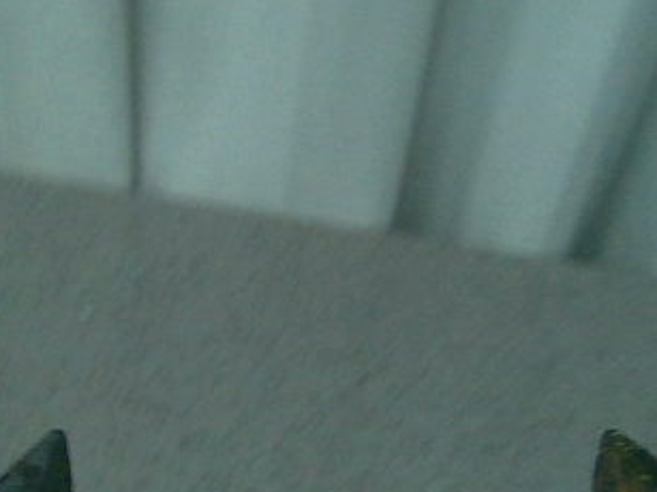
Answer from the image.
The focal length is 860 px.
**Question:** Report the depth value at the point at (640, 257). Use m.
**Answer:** 0.592 metres

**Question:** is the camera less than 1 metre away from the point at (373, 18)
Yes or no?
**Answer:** yes

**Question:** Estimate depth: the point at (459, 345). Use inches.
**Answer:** 19.3 inches

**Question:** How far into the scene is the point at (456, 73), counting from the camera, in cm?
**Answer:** 51.6 centimetres

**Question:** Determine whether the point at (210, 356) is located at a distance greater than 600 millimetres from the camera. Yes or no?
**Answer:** no

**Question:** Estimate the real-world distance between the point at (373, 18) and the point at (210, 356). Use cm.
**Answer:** 20.2 centimetres

